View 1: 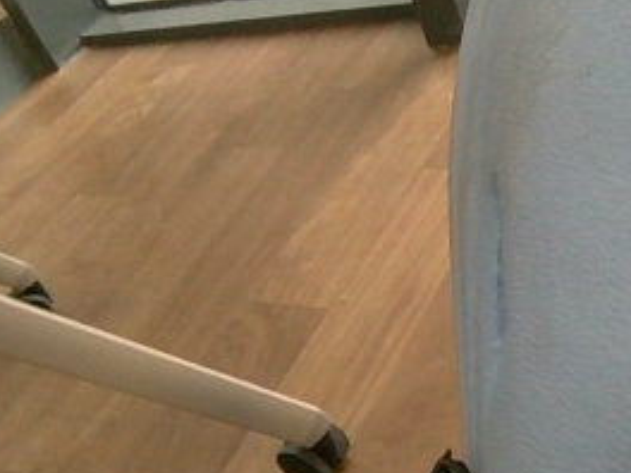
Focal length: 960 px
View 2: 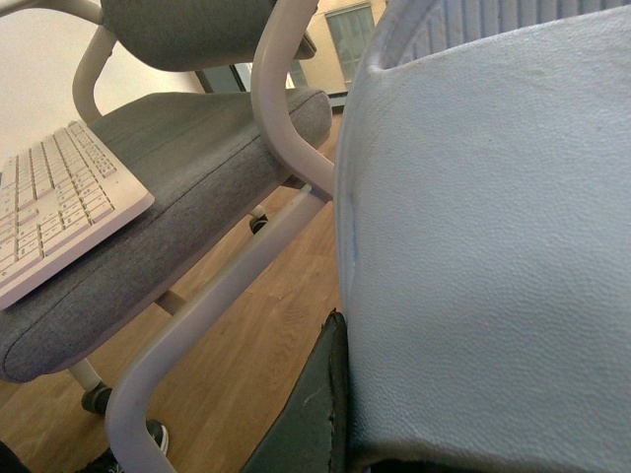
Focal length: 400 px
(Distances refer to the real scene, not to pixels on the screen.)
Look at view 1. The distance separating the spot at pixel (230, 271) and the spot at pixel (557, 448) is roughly 1016 mm.
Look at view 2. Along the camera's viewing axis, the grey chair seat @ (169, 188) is 327 mm out.
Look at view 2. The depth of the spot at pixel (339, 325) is 72 mm.
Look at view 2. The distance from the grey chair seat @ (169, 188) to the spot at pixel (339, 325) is 291 mm.
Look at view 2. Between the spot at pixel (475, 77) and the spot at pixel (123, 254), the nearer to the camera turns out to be the spot at pixel (475, 77).
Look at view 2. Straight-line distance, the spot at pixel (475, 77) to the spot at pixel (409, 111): 12 mm.
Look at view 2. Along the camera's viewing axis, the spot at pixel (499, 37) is 68 mm out.
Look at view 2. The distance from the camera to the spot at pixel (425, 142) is 69 mm.
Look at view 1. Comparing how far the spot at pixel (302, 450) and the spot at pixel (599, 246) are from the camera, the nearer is the spot at pixel (599, 246).
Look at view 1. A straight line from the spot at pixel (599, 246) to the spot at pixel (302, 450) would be 723 mm long.
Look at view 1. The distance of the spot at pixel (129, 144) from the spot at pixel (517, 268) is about 1416 mm.
